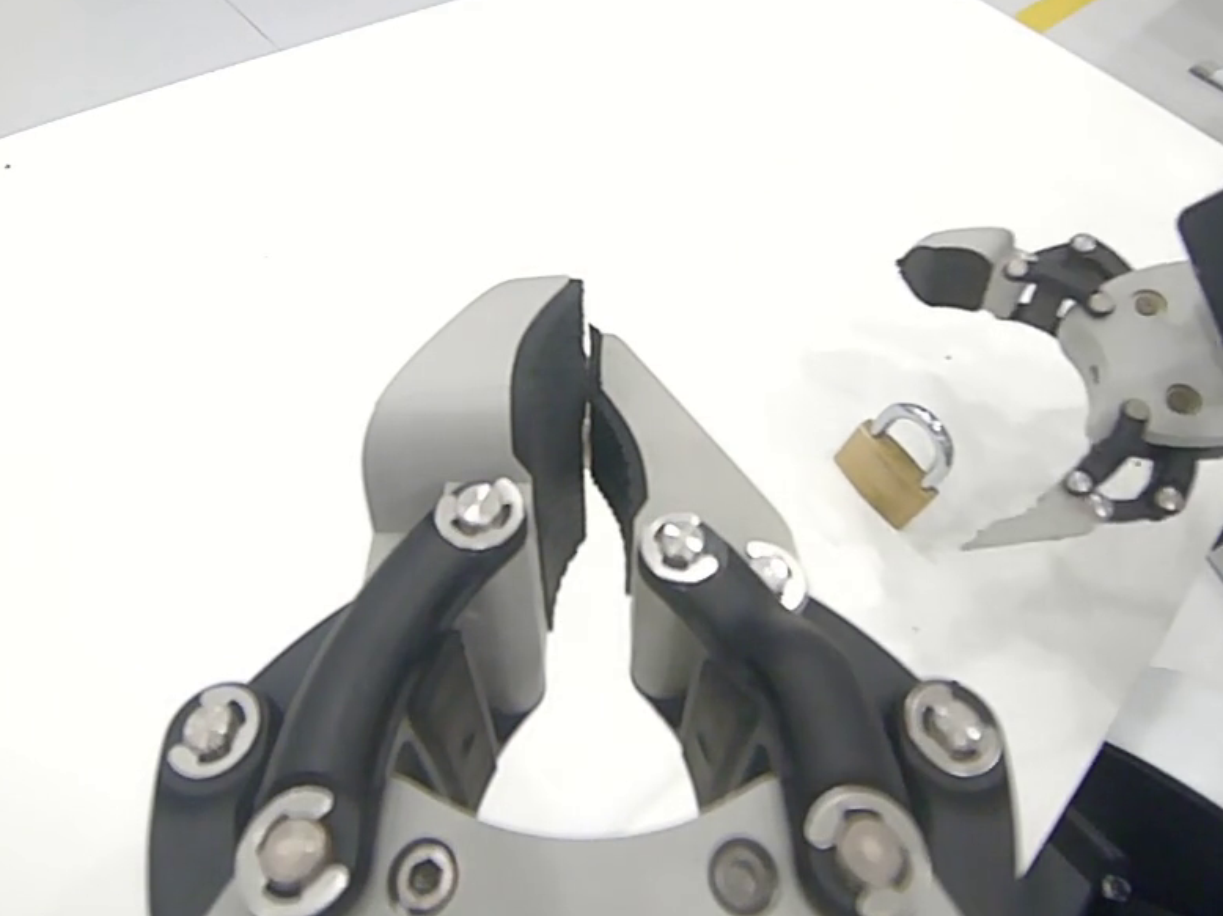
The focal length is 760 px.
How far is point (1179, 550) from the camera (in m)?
0.366
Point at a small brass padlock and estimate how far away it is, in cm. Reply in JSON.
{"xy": [876, 464], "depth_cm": 34.5}
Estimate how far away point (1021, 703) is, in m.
0.308
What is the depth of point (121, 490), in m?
0.308
